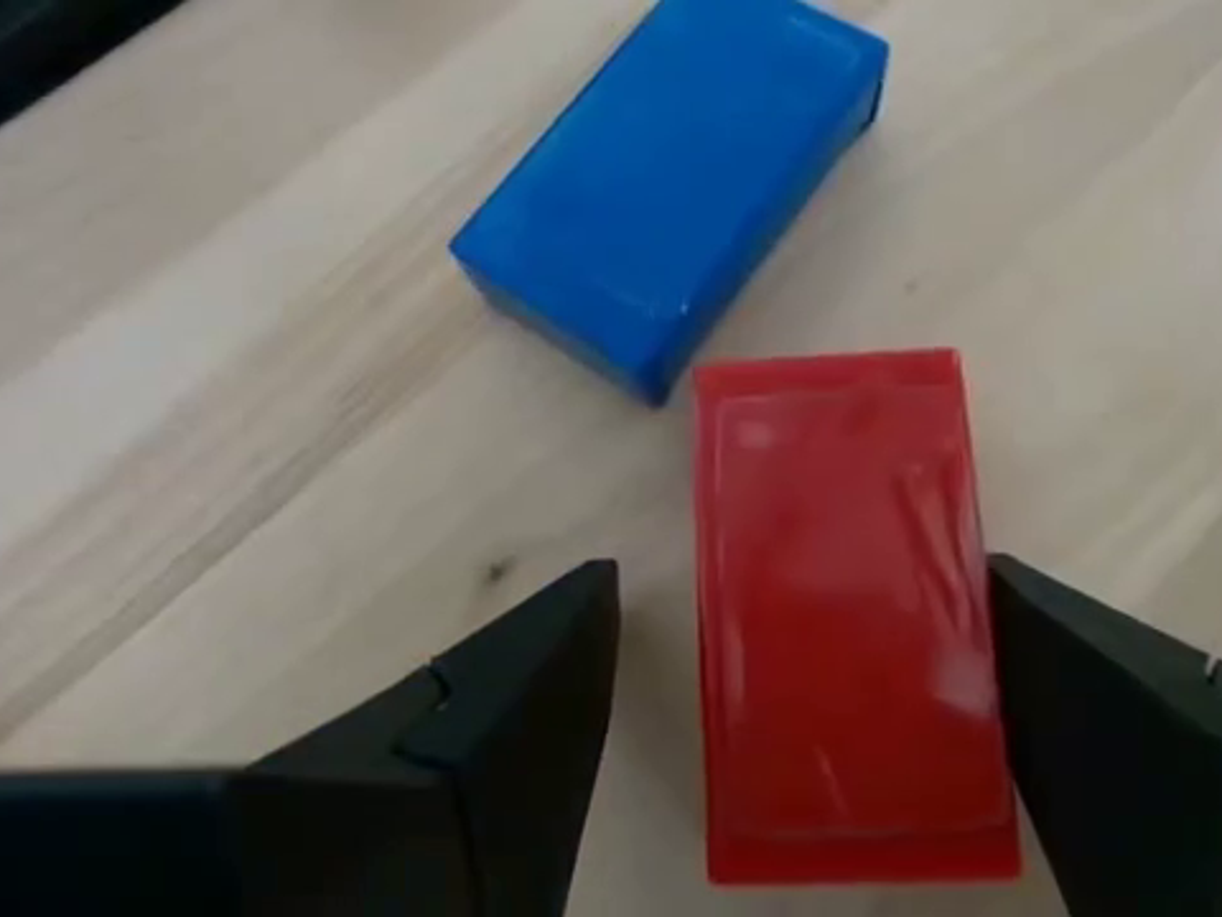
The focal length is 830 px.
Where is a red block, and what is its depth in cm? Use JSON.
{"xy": [856, 607], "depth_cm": 9.5}
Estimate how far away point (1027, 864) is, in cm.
10.1
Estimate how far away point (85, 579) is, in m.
0.117
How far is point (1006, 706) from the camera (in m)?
0.095
